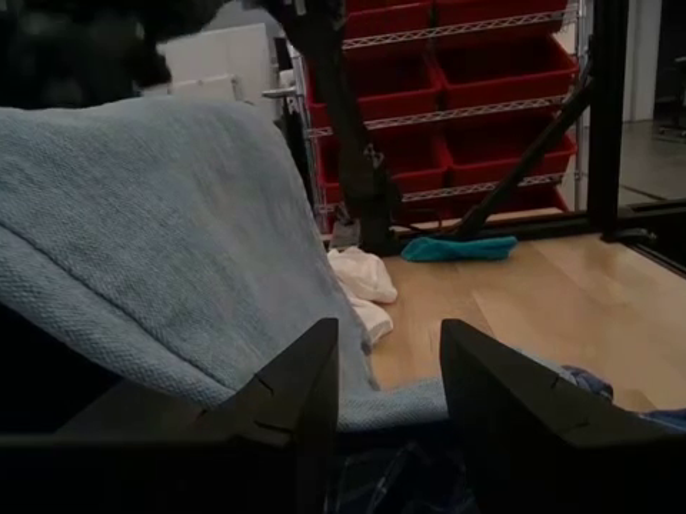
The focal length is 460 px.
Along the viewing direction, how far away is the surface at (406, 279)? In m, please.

0.676 m

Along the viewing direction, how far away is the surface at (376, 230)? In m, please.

0.771 m

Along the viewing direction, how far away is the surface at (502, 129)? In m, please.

2.050 m

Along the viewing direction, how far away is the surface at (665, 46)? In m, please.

4.732 m

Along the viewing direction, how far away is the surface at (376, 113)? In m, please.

2.002 m

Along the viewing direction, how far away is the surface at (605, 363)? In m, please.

0.411 m

